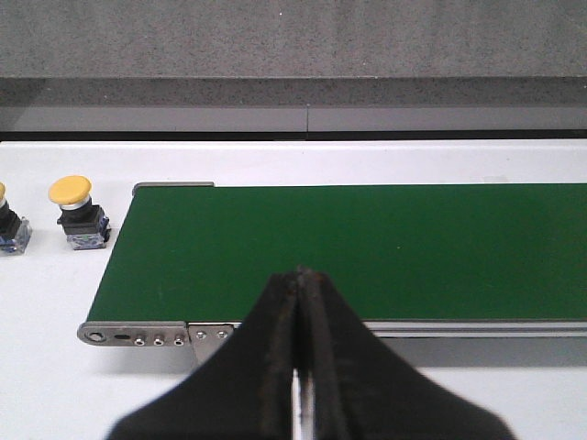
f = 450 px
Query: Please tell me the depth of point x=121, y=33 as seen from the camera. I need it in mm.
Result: Looks like 623mm.
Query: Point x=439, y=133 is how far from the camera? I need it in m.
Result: 0.61m or so.
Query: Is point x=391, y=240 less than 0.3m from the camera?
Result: no
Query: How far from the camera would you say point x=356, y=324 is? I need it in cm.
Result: I'd say 9cm.
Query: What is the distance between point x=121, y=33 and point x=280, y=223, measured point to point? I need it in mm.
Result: It comes to 400mm.
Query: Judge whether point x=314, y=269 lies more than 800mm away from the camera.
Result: no
